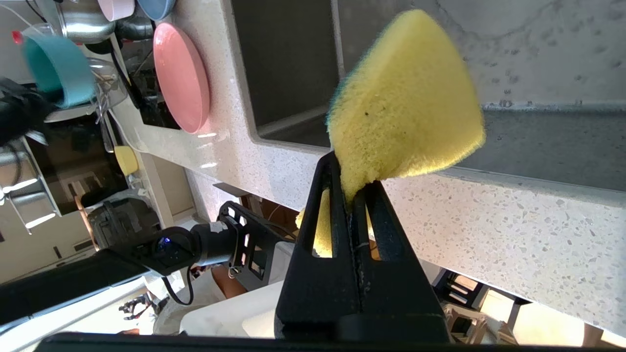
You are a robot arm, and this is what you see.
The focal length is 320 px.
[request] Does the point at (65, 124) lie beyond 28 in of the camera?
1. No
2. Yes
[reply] 2.
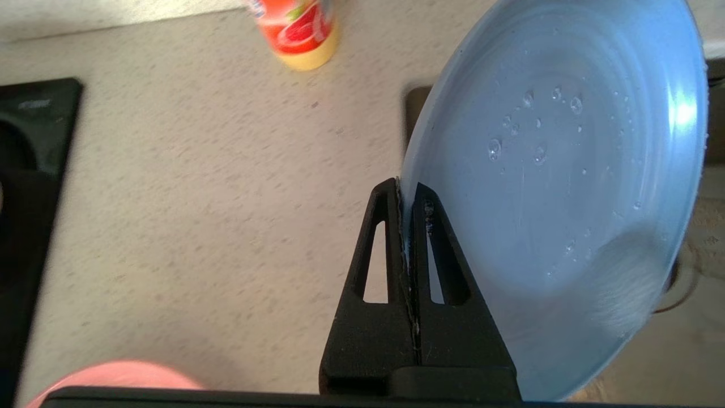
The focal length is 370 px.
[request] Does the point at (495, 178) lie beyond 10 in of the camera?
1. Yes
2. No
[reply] 2.
